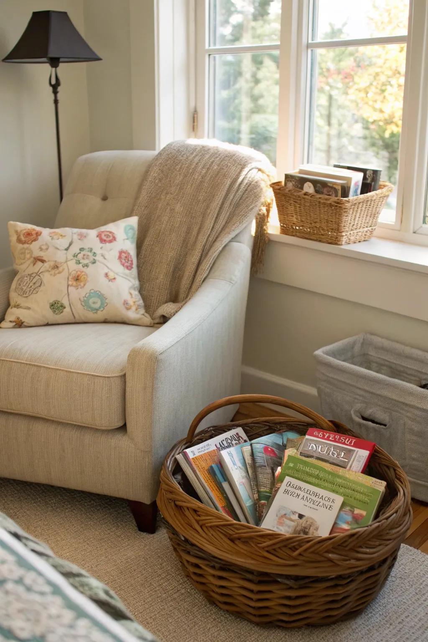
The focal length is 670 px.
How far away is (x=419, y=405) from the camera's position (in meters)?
1.73

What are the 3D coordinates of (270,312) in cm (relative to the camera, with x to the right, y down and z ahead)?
(20, -3, 237)

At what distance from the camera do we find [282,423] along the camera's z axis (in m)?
1.76

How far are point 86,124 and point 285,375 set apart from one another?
1.37 metres

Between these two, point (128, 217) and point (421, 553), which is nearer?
point (421, 553)

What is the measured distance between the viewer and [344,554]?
4.17 feet

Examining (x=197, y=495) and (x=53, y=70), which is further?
(x=53, y=70)

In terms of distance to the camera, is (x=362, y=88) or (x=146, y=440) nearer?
(x=146, y=440)

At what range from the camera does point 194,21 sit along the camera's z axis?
2.55 metres

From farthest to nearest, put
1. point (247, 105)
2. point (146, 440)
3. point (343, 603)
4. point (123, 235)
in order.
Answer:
point (247, 105)
point (123, 235)
point (146, 440)
point (343, 603)

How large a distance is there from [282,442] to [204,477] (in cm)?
24

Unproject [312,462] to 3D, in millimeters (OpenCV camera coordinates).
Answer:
(217, 310, 1470)

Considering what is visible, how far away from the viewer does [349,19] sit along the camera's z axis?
6.89 ft

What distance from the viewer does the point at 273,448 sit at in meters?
1.62

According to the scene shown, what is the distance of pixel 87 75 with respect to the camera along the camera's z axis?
2777mm

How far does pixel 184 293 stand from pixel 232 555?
92 centimetres

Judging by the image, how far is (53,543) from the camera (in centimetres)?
166

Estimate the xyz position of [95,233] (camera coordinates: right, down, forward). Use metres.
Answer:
(-0.35, -0.26, 2.00)

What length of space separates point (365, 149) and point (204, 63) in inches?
31.4

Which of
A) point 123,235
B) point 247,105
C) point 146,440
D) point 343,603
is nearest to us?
point 343,603

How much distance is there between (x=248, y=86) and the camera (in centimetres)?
245

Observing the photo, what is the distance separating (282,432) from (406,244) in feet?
2.49

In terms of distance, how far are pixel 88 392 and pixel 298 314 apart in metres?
0.91
